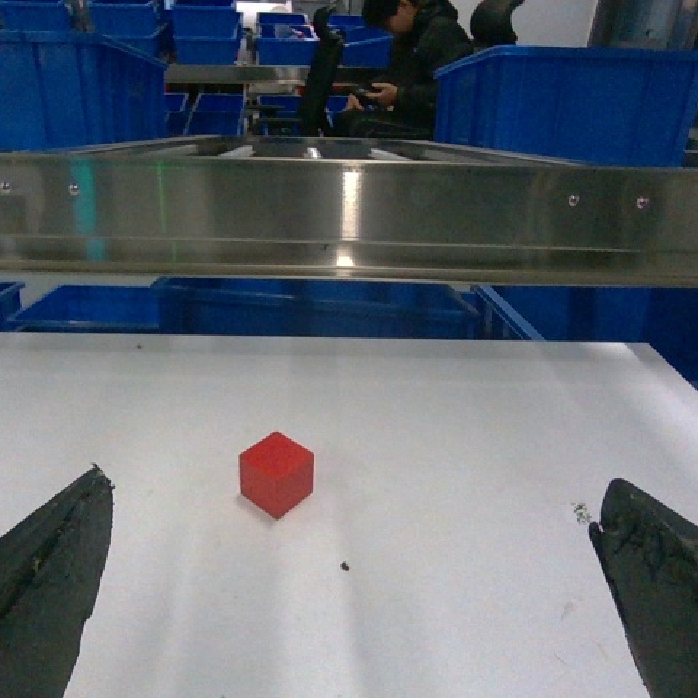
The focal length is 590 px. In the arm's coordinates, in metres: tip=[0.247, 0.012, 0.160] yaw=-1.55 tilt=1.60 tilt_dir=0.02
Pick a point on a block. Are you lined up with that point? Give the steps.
Block: at (277, 473)
Where the gripper would land if lowered straight down: below the image
Gap right in the image ~ -0.024 m
Gap up in the image ~ 0.208 m
Image right, in the arm's axes = (cos(yaw), sin(yaw)) = (cos(-1.55), sin(-1.55)) = (0.021, -1.000)
Image up, in the arm's axes = (-sin(yaw), cos(yaw)) = (1.000, 0.021)
Move = gap right * image right + gap up * image up = -0.024 * (0.021, -1.000) + 0.208 * (1.000, 0.021) = (0.207, 0.028) m
New position = tip + move = (0.247, 0.012) + (0.207, 0.028) = (0.454, 0.040) m
Length of the move = sqrt(0.207**2 + 0.028**2) = 0.209 m
Lined up (within 0.02 m)? 0.209 >= 0.02, so no
